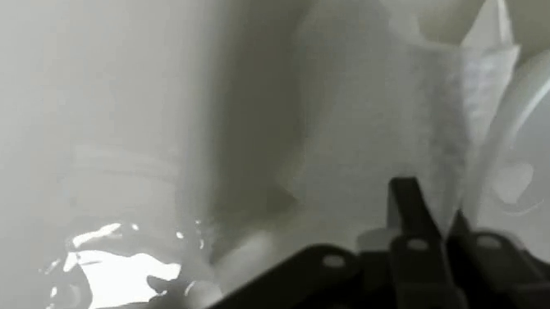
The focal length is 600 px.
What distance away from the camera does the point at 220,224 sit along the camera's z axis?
0.217m

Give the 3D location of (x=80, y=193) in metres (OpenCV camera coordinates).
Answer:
(-0.059, 0.012, 0.188)

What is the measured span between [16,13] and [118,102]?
3.6 centimetres

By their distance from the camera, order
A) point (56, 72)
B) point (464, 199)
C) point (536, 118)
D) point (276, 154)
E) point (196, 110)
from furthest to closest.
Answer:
point (536, 118) → point (276, 154) → point (196, 110) → point (56, 72) → point (464, 199)

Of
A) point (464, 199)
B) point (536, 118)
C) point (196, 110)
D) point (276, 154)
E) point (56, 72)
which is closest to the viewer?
point (464, 199)

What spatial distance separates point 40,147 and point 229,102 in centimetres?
5.8

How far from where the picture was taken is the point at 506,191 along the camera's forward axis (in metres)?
0.253

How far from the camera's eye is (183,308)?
0.225 m

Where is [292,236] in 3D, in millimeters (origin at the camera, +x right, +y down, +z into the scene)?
(7, 32, 234)

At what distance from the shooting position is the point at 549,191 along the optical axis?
26.8 centimetres

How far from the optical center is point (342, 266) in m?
0.117

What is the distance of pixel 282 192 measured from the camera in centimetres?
22.2

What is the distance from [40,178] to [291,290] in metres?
0.102

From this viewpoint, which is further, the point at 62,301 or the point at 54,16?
the point at 62,301

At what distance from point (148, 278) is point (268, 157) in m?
0.059

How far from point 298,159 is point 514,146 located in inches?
3.76

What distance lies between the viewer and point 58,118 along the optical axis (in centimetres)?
17.6

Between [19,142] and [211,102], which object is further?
[211,102]

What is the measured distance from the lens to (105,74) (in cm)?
17.6

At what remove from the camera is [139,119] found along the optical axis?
7.34 inches

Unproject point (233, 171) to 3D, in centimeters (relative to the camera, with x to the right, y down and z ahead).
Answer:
(-1.4, 0.6, 21.0)

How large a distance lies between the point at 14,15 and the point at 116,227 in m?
0.073

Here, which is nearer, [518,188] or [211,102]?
[211,102]
